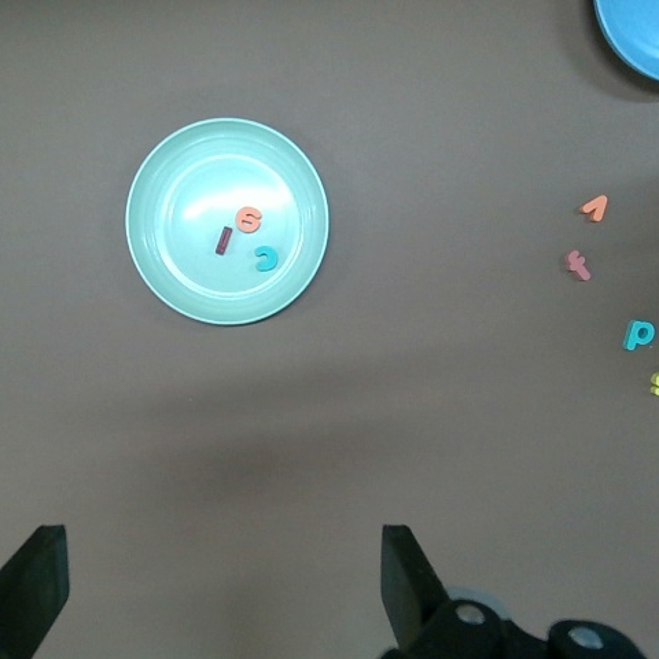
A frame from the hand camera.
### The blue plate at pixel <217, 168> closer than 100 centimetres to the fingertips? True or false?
True.

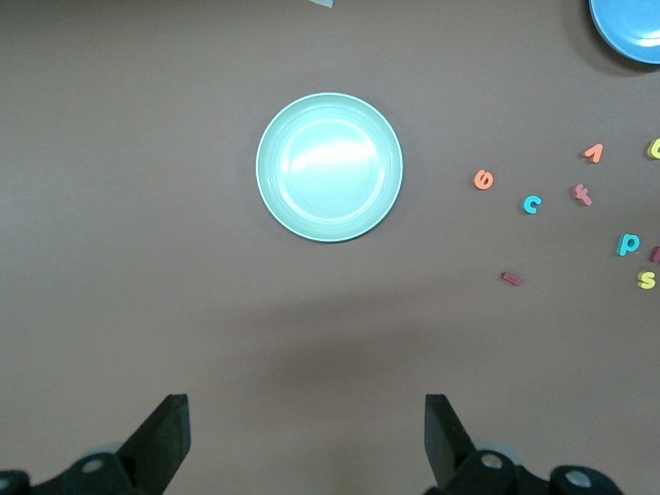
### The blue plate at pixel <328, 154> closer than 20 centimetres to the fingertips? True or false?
False.

